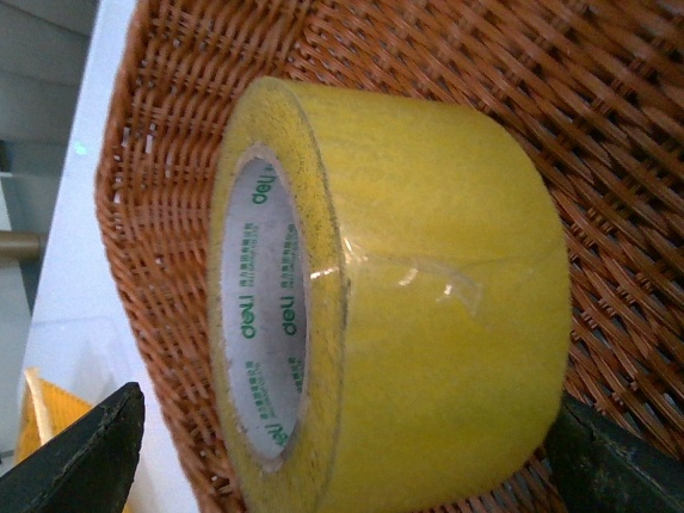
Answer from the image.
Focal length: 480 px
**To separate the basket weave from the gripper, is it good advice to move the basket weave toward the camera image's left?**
Yes.

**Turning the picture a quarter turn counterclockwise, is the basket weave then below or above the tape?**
Below.

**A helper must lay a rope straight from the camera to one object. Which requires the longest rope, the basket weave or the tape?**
The basket weave.

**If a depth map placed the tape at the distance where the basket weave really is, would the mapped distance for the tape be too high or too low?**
Too high.

